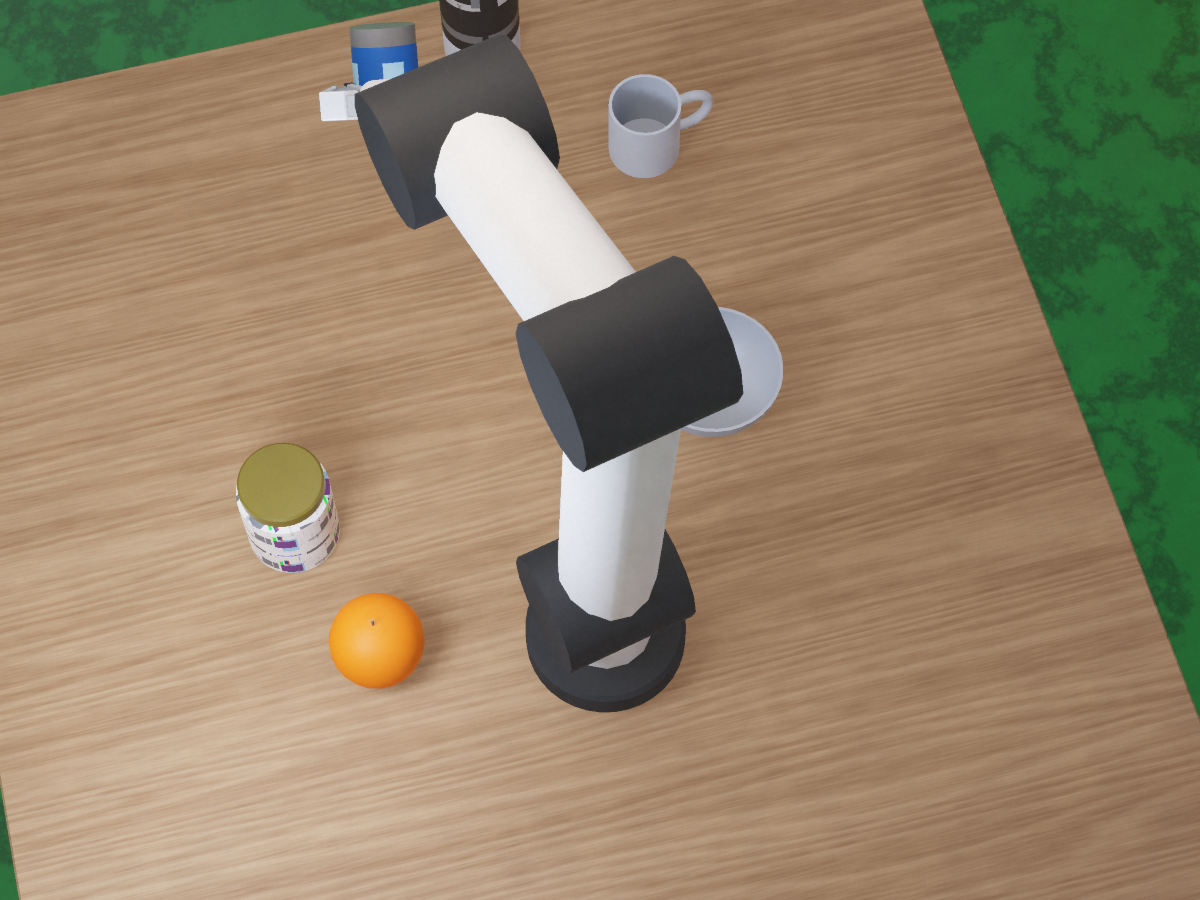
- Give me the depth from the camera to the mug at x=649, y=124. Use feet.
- 8.0 ft
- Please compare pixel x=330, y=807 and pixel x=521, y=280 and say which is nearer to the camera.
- Pixel x=521, y=280
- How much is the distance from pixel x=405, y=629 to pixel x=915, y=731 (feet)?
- 1.5 ft
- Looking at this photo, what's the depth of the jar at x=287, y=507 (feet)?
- 7.0 ft
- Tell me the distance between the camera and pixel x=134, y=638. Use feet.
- 7.2 ft
